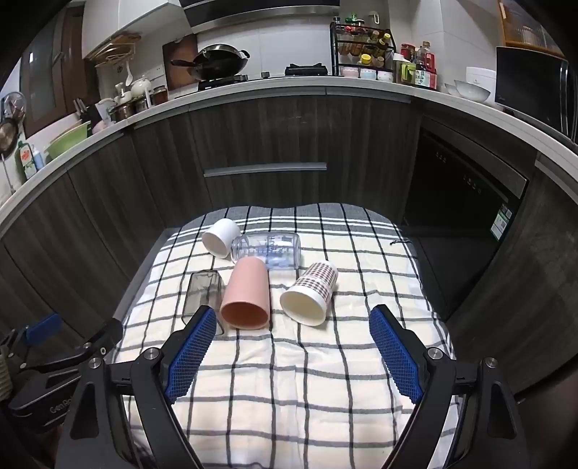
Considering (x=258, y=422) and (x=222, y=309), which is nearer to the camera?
(x=258, y=422)

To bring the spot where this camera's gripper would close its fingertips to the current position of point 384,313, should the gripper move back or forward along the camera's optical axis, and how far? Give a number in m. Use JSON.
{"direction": "back", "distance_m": 0.031}

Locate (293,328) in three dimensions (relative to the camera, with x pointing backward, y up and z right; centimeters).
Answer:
(-33.5, -12.8, 0.2)

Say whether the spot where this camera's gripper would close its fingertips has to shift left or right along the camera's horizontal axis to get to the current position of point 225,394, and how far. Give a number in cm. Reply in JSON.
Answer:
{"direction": "left", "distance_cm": 9.5}

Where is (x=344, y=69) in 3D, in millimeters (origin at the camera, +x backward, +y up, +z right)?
(-845, 917, 271)

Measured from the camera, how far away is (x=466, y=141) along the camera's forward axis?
1.474ft

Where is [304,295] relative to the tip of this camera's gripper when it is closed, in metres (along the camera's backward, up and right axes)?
(-0.173, -0.029, 0.016)

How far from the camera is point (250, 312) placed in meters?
0.343

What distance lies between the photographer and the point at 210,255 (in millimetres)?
471

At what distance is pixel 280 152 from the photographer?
3.026ft

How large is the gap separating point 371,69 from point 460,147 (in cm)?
71.1

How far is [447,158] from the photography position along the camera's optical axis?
1.886ft

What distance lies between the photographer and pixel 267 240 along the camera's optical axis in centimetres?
40.1

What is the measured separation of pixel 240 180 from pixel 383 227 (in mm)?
752

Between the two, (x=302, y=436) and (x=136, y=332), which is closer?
(x=302, y=436)

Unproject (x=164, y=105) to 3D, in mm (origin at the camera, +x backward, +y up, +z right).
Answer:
(-729, 643, -573)

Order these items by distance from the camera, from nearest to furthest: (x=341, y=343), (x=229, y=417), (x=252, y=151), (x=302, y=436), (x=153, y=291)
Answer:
(x=302, y=436)
(x=229, y=417)
(x=341, y=343)
(x=153, y=291)
(x=252, y=151)

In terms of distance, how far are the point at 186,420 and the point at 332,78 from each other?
3.422 ft

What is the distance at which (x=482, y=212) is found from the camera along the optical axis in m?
0.436

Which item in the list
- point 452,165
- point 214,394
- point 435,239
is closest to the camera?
point 214,394

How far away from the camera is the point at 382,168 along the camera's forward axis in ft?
3.032

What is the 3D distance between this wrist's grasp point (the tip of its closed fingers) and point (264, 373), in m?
0.210

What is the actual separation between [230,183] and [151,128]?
0.523 meters

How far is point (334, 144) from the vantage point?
0.878 m

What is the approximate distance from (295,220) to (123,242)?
92.2 cm

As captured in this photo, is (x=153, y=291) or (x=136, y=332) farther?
(x=153, y=291)

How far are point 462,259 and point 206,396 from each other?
2.447 ft
